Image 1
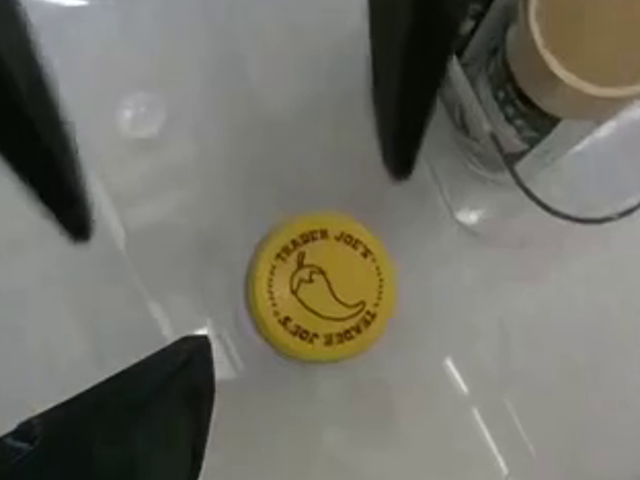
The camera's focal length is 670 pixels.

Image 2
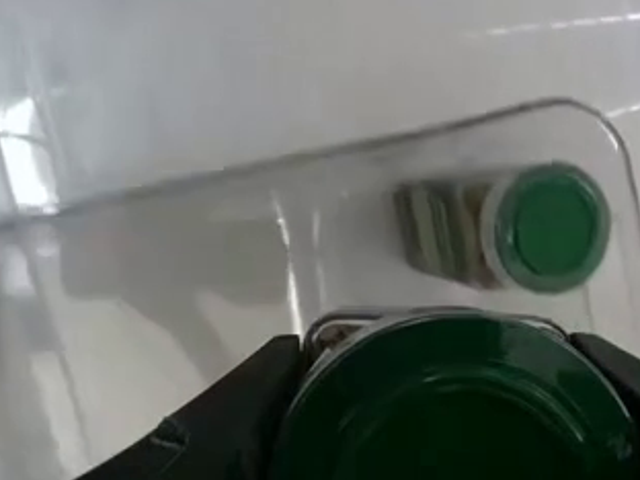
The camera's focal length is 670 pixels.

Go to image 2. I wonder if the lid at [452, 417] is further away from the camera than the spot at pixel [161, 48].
no
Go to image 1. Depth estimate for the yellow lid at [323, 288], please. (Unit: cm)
21.5 cm
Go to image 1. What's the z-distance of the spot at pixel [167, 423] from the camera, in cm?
8.7 cm
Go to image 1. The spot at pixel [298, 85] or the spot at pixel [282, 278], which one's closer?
the spot at pixel [282, 278]
